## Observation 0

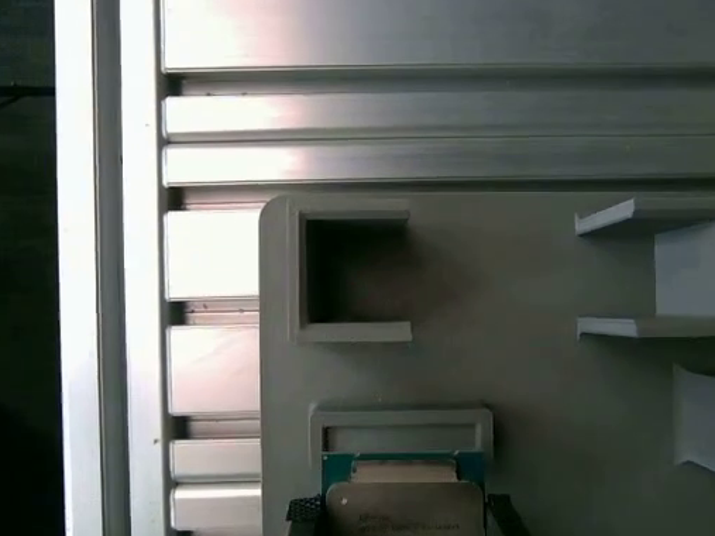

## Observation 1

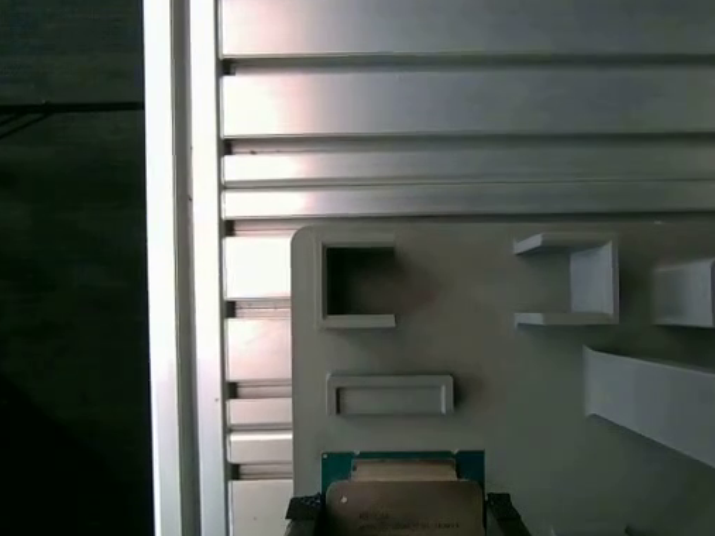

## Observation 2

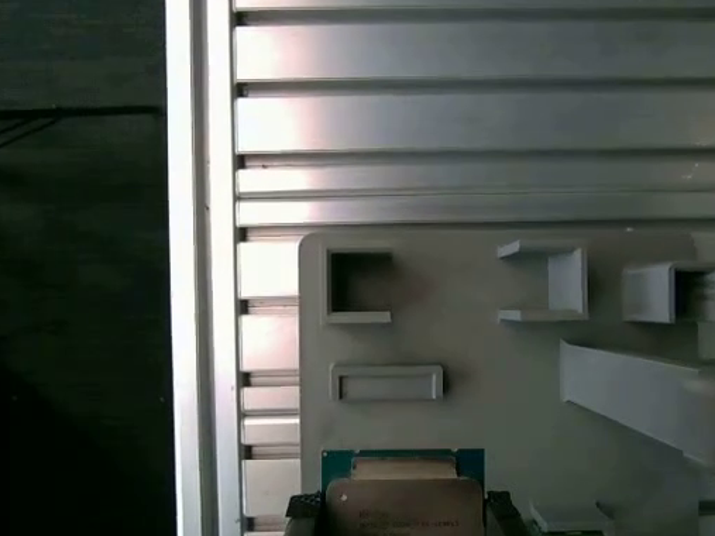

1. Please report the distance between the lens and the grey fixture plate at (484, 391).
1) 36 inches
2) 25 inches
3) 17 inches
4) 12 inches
4
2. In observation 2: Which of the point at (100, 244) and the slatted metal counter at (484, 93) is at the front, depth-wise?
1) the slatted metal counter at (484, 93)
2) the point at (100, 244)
1
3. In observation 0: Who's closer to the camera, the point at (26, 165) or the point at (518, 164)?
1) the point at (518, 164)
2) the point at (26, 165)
1
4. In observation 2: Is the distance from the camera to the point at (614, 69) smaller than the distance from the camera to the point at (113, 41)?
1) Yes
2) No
1
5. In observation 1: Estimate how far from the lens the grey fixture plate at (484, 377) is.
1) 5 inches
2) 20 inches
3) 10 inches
3
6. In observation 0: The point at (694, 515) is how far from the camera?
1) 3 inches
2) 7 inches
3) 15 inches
2
